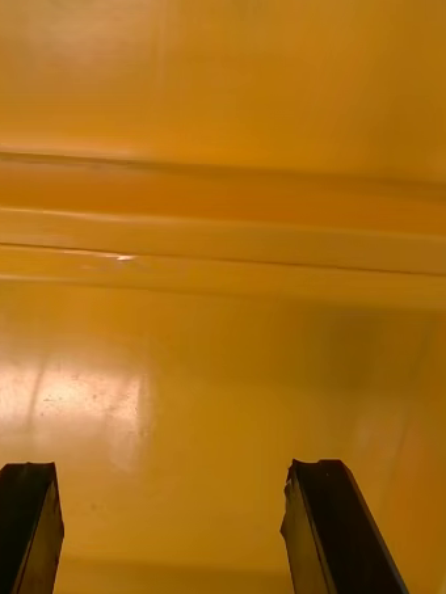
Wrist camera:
Question: Judging from the image, how far is the surface at x=244, y=37 from the surface at x=412, y=328 (cm)?
Answer: 16.9

Question: At what distance from the camera does the surface at x=377, y=105 appear (cm)?
Answer: 22.8

Question: Estimate the distance between the camera and the surface at x=349, y=320. Answer in cm.
Answer: 27.7

Question: Has the surface at x=412, y=328 got more than 20cm of space between it and the camera? (Y/N)
Answer: Y

Question: What distance is the surface at x=378, y=81 from the camera at (cm)?
Answer: 22.4

